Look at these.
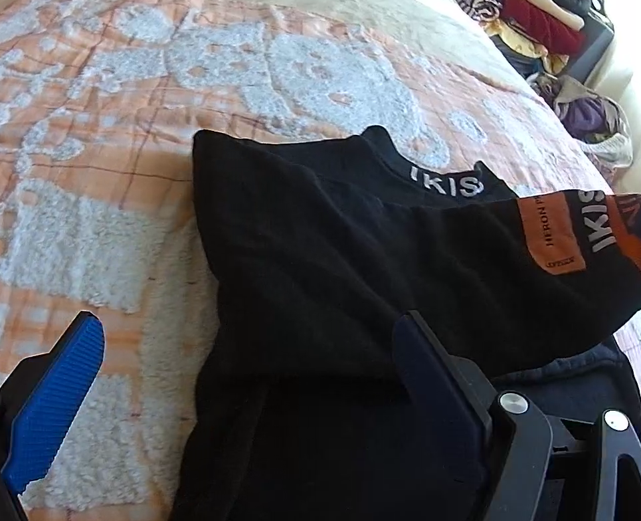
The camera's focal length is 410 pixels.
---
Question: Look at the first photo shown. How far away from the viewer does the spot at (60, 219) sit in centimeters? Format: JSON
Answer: {"result_cm": 19.7}

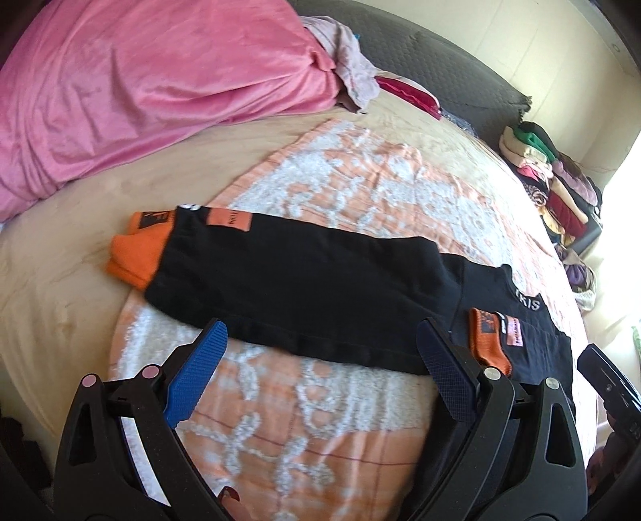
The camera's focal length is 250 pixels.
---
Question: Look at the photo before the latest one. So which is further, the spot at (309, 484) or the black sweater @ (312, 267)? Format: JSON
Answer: {"result": "black sweater @ (312, 267)"}

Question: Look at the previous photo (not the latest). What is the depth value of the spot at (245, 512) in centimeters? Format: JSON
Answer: {"result_cm": 14.6}

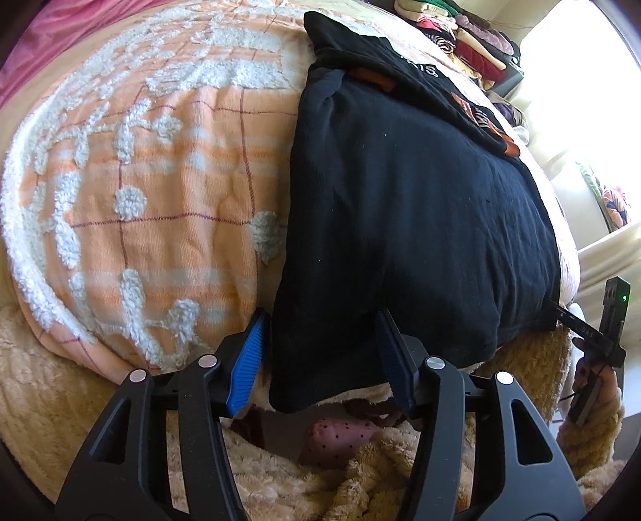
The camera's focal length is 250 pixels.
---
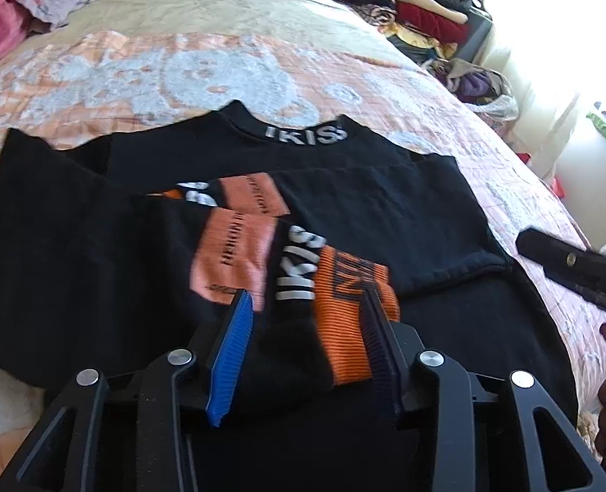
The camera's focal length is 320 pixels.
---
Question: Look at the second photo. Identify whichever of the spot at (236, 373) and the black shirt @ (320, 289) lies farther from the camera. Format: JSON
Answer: {"result": "black shirt @ (320, 289)"}

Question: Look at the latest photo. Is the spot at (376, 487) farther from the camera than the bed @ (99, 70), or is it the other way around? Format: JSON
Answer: {"result": "bed @ (99, 70)"}

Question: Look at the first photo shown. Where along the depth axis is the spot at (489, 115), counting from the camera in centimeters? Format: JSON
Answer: {"result_cm": 54.8}

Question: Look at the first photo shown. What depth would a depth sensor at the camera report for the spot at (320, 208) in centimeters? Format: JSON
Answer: {"result_cm": 24.3}

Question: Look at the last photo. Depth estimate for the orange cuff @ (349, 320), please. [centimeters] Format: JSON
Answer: {"result_cm": 17.4}

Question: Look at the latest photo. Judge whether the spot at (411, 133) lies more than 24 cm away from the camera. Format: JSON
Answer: {"result": true}

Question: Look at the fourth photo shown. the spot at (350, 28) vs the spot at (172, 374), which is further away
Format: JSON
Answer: {"result": "spot at (350, 28)"}

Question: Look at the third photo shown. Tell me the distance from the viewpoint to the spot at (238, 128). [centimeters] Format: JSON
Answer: {"result_cm": 12.1}

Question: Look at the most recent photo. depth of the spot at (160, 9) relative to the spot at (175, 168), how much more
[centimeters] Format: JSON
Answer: {"result_cm": 33.3}

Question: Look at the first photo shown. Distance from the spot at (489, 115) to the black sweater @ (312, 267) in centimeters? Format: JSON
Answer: {"result_cm": 47.0}

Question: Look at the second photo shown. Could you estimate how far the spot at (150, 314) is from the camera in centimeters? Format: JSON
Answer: {"result_cm": 15.3}

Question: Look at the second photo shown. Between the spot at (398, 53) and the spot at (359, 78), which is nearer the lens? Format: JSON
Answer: {"result": "spot at (359, 78)"}

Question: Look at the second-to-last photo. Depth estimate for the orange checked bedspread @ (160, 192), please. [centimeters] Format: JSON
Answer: {"result_cm": 9.8}

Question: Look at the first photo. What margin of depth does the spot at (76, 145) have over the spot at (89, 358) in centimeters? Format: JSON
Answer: {"result_cm": 13.2}

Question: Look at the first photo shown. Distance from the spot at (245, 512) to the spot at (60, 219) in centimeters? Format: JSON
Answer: {"result_cm": 18.2}

